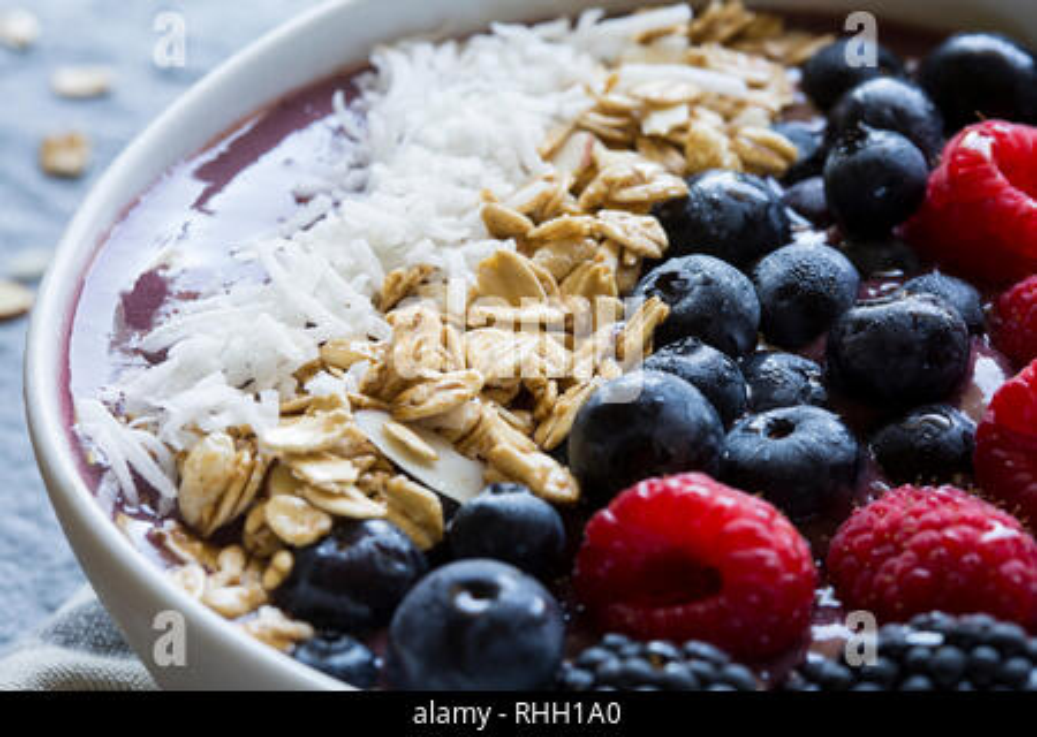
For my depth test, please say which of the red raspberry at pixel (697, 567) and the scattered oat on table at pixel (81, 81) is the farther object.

The scattered oat on table

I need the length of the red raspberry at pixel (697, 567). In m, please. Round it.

0.02m

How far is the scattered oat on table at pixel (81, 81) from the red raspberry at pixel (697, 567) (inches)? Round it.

7in

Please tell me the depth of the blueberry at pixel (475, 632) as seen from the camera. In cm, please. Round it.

18cm

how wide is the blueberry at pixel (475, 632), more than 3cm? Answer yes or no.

No

